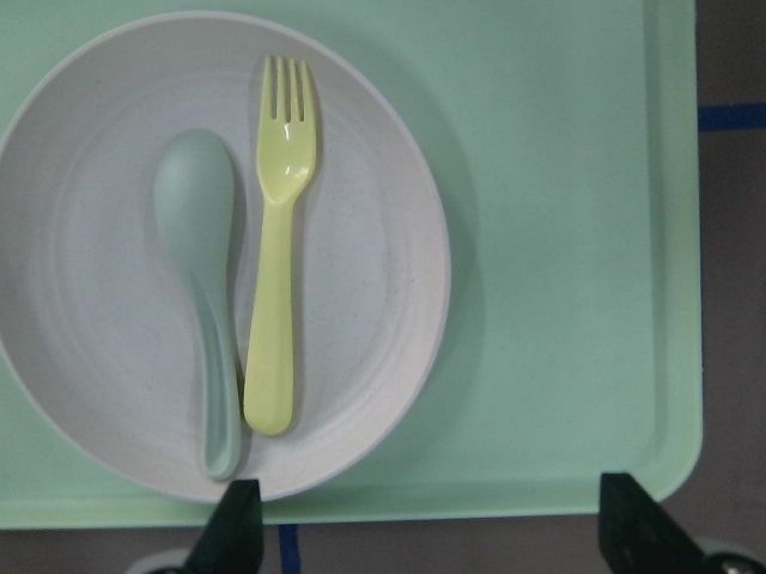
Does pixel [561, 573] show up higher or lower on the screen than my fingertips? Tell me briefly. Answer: Pixel [561, 573] is lower in the 2D image.
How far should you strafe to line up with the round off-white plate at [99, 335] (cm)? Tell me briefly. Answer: Approximately 14.4 cm to the left.
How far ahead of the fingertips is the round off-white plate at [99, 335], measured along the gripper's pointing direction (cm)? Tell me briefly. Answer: About 9.6 cm, forward only.
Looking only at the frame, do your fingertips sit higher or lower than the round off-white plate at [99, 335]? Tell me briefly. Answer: In the frame, the fingertips appear lower than the round off-white plate at [99, 335].
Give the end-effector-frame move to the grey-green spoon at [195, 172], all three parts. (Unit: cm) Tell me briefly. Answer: It's 9.1 cm to the left, 9.8 cm up and 7.9 cm forward.
